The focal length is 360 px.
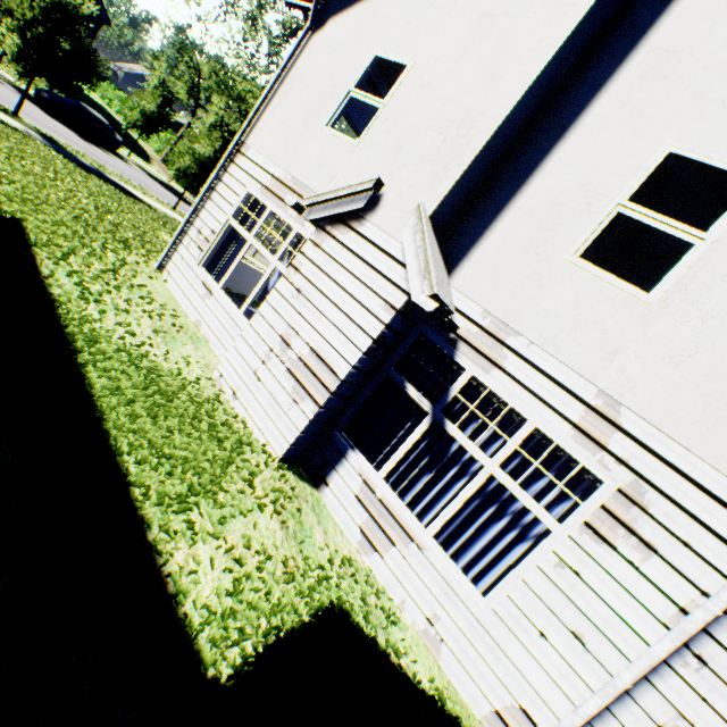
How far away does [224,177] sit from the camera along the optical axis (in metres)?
7.89

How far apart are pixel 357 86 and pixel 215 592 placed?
7.84 meters

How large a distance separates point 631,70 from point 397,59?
3568mm

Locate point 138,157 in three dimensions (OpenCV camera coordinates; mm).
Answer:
(-20761, -18983, 33469)

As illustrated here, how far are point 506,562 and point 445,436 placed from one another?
1.59 metres

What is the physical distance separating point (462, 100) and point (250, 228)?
462 centimetres

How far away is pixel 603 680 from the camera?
345 centimetres

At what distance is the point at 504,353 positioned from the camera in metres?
4.42

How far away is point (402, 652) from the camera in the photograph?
12.7ft

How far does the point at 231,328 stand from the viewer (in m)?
6.89

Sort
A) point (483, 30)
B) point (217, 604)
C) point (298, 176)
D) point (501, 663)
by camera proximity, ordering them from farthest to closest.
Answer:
point (298, 176) → point (483, 30) → point (501, 663) → point (217, 604)

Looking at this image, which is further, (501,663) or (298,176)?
(298,176)

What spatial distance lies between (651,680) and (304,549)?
136 inches

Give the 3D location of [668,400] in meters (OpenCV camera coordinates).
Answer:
(3.02, 0.37, 3.60)

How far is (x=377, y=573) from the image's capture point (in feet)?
15.4

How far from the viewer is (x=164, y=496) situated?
332cm

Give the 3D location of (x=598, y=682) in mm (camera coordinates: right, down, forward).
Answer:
(2238, 3041, 3469)

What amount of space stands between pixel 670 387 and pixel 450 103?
4.26 metres

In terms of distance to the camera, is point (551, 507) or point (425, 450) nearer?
point (551, 507)

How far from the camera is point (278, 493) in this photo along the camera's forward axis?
14.6 feet

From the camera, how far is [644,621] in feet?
11.1

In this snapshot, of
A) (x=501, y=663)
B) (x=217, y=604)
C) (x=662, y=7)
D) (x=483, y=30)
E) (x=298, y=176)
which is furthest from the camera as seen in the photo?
(x=298, y=176)

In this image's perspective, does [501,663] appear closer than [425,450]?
Yes
